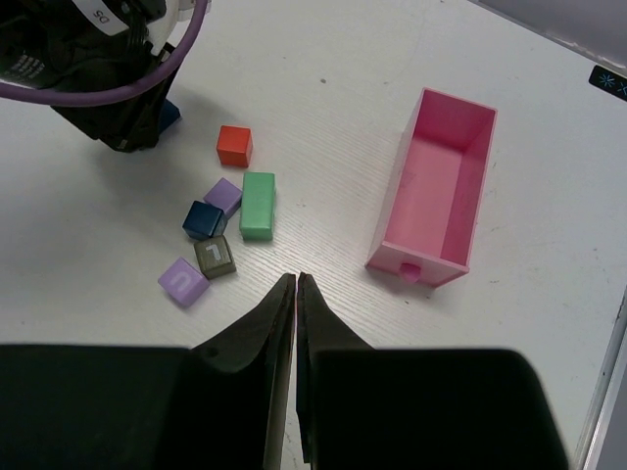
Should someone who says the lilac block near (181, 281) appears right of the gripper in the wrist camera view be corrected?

yes

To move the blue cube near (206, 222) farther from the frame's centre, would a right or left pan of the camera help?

right

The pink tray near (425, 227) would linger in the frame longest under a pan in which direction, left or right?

right

